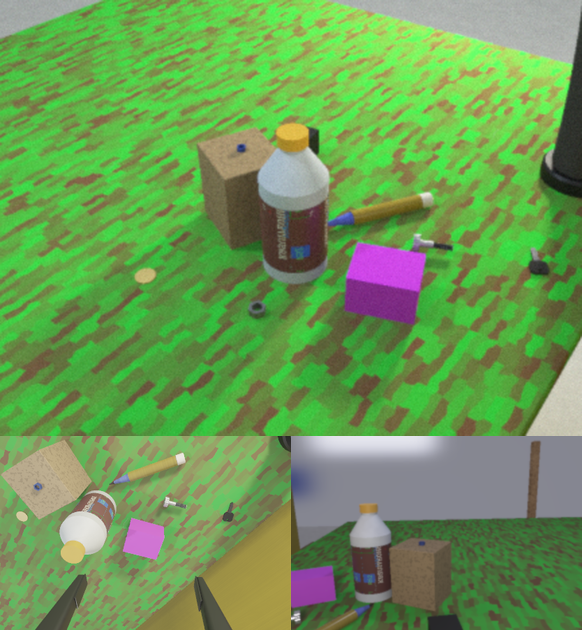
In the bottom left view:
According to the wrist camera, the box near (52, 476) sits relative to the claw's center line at 2.0 cm up.
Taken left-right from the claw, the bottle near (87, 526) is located 8.9 cm to the left.
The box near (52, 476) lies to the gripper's left.
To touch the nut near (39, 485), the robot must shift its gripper 15.6 cm to the left, 0.9 cm up and 18.9 cm forward.
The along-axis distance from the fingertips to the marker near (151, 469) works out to 27.3 cm.
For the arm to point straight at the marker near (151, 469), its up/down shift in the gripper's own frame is 1.2 cm up.
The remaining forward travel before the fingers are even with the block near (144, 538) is 24.5 cm.
